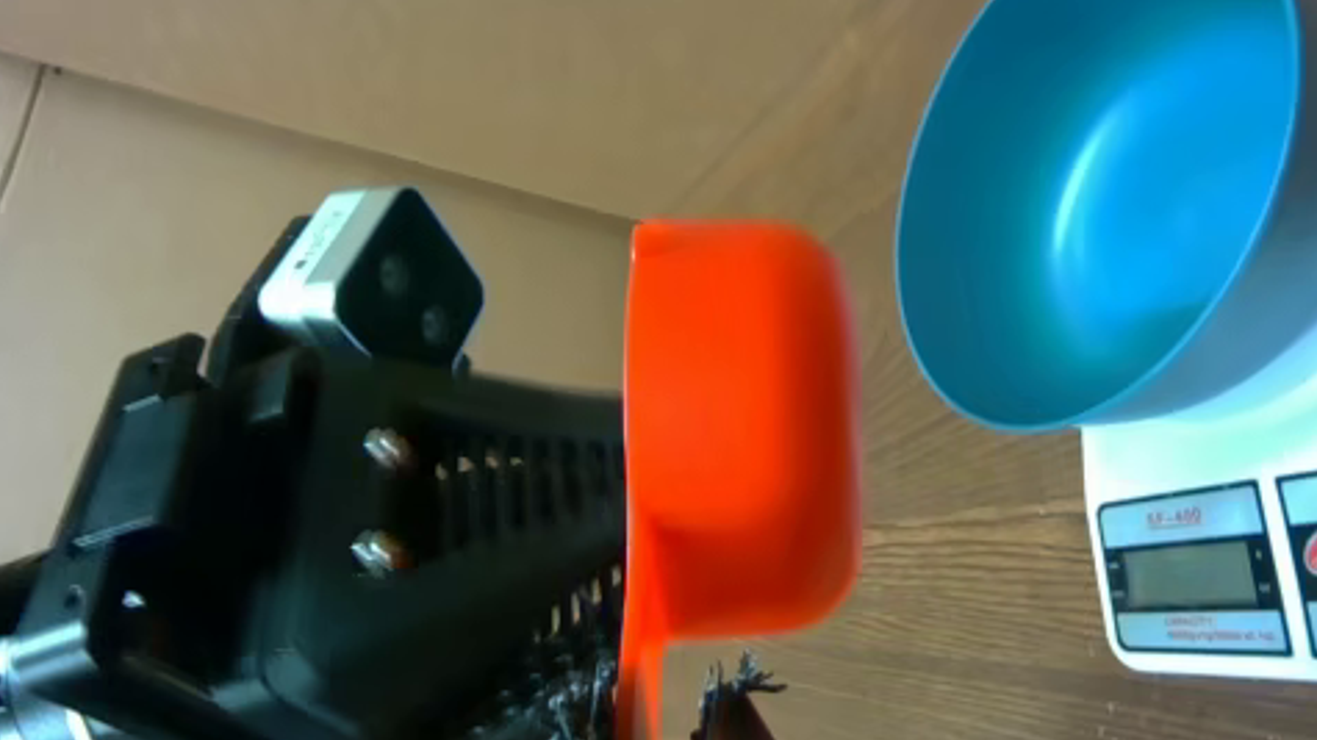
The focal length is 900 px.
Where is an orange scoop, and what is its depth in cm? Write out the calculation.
Location: (736, 347)
Opposite edges: (631, 544), (858, 550)
Size in the image = sqrt((858 - 631)^2 + (550 - 544)^2) = 227 px
Real size: about 2.5 cm
Distance from the camera = focal length * real size / size in the image = 900 * 2.5 / 227 = 9.9 cm
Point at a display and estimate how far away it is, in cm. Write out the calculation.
Location: (1188, 577)
Opposite edges: (1127, 577), (1252, 573)
Size in the image = sqrt((1252 - 1127)^2 + (577 - 573)^2) = 125 px
Real size: about 4.5 cm
Distance from the camera = focal length * real size / size in the image = 900 * 4.5 / 125 = 32.4 cm
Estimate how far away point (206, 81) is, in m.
0.80
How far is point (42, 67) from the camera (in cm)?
78.7
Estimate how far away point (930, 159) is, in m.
0.36
